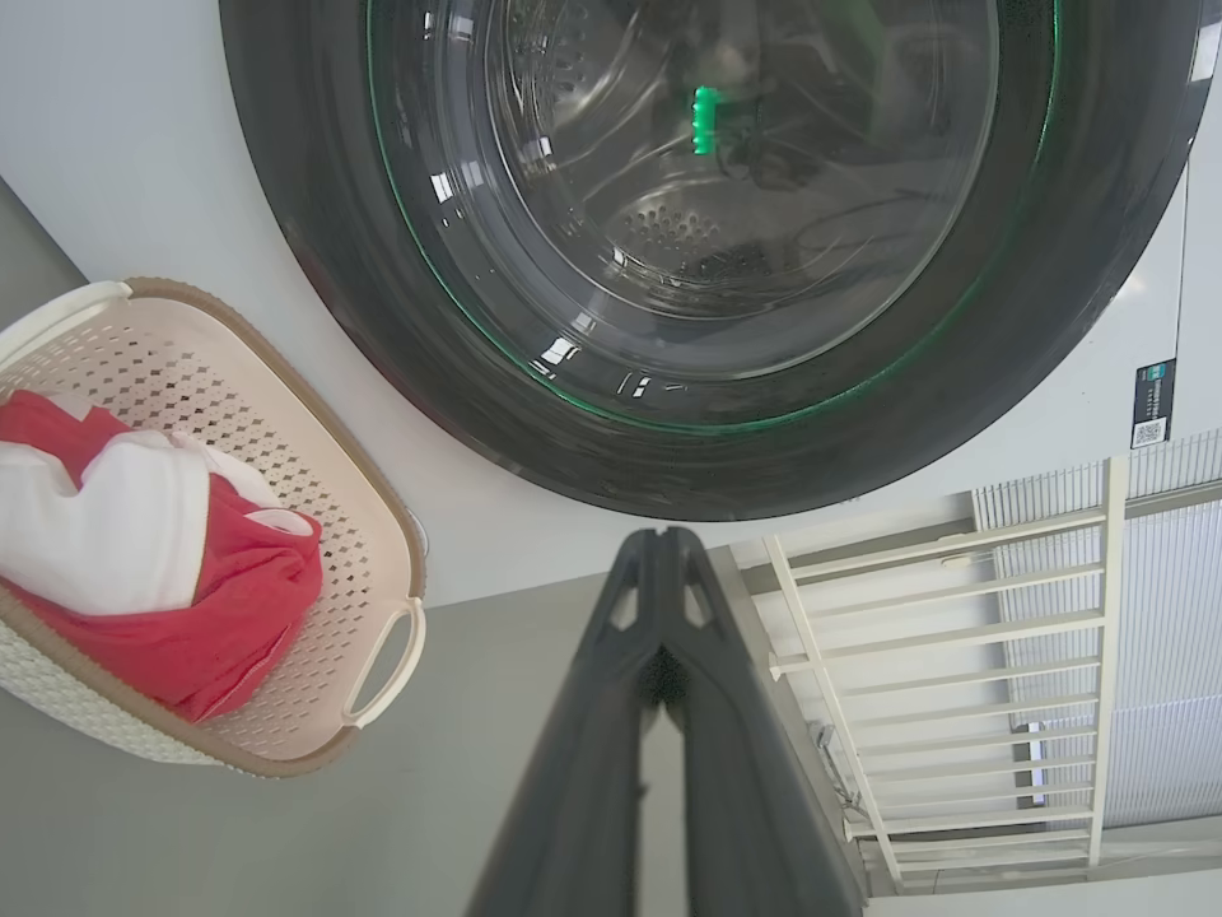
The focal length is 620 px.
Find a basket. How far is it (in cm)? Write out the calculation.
Pixel: (141, 345)
Edge pixels: (37, 707), (296, 375)
Size in the image = √((296 − 37)² + (707 − 375)²) = 421 px
Physical size ≈ 22.9 cm
Distance = focal length × physical size / size in the image = 620 × 22.9 / 421 = 33.7 cm
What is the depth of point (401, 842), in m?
0.553
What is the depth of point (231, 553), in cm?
36.4
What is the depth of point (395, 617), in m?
0.457
